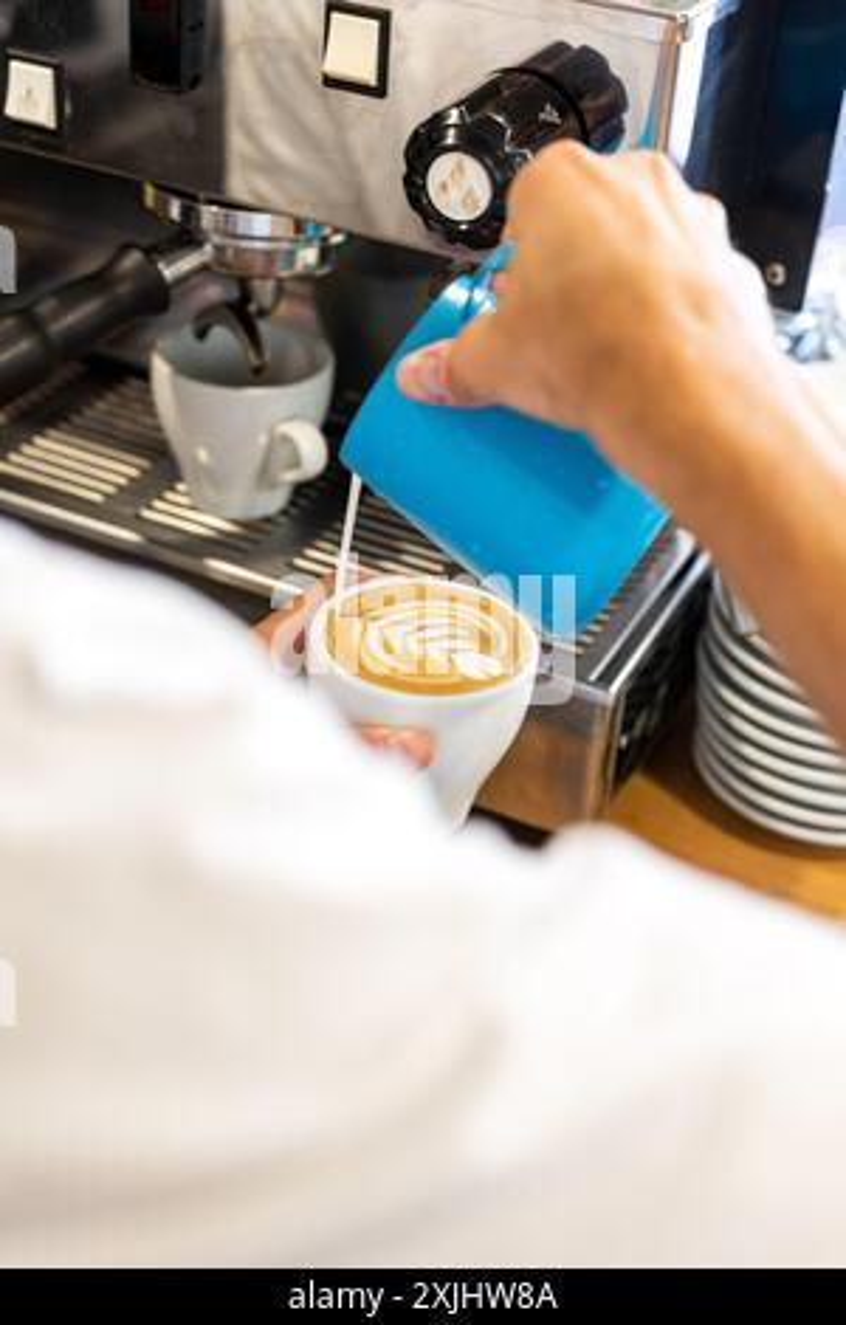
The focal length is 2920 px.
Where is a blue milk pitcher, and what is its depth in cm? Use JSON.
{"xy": [503, 483], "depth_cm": 105.1}
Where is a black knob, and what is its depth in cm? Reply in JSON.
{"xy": [509, 139], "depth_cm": 115.4}
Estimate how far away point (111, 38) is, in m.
1.27
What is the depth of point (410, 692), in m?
1.11
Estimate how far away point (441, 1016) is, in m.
0.72
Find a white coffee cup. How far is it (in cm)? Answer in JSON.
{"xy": [435, 714], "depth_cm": 109.9}
